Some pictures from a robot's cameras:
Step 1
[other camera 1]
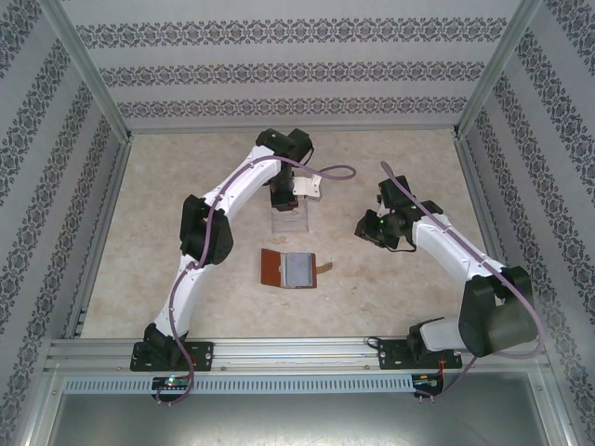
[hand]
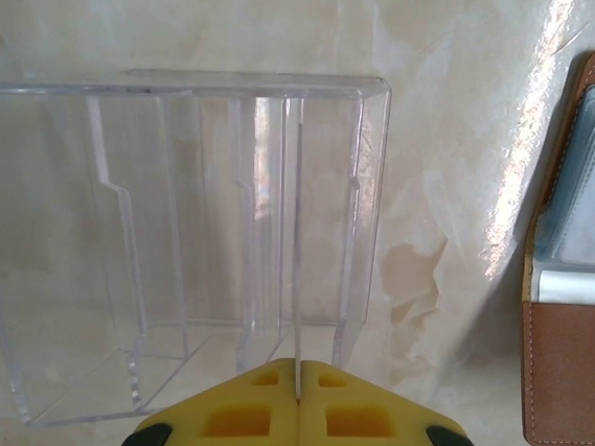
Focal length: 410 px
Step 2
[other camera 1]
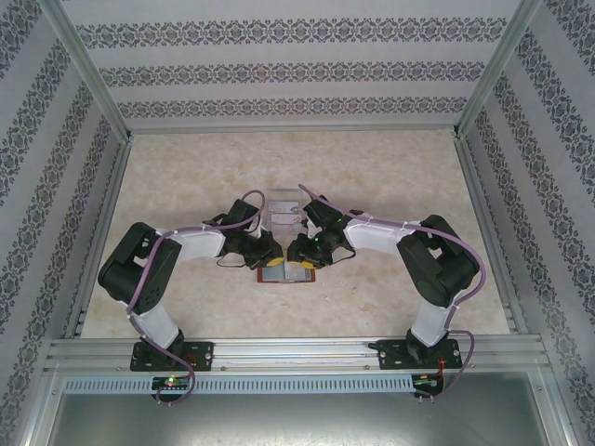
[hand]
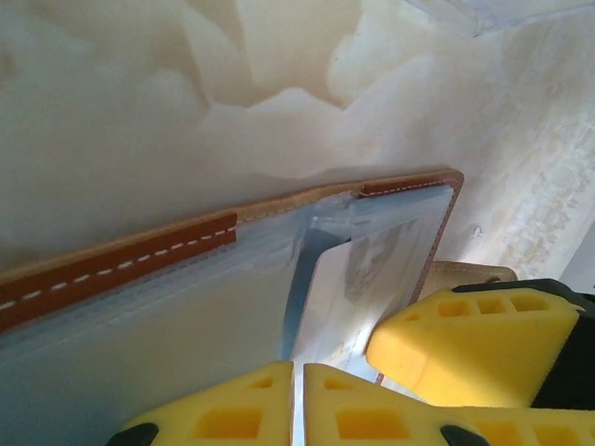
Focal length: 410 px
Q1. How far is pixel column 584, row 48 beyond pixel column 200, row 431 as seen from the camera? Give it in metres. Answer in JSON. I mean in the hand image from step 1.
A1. {"answer_m": 0.086}

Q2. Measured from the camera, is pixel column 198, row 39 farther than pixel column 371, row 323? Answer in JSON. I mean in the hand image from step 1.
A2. {"answer": false}

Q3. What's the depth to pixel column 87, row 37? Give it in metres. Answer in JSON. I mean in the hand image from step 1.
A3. {"answer_m": 0.144}

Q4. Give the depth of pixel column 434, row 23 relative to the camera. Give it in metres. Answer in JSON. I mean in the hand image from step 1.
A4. {"answer_m": 0.144}

